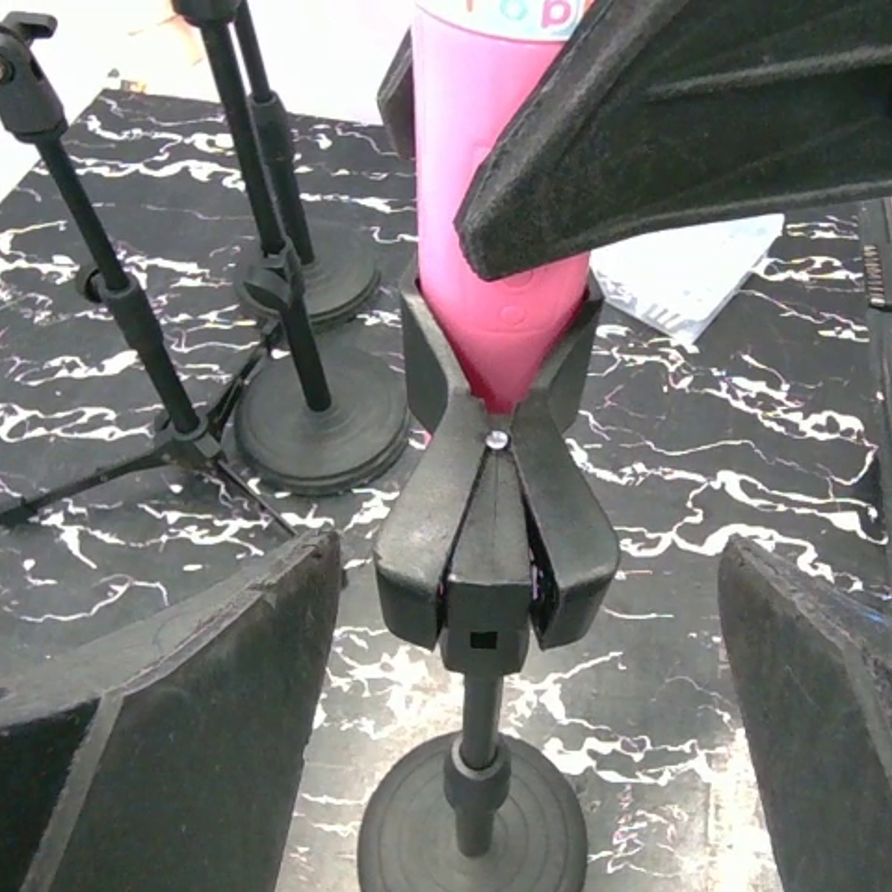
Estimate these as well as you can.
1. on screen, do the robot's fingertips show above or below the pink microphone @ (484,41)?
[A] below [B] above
[A] below
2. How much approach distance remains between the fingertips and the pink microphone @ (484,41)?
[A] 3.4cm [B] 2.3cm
[A] 3.4cm
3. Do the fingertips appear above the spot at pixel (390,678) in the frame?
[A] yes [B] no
[A] yes
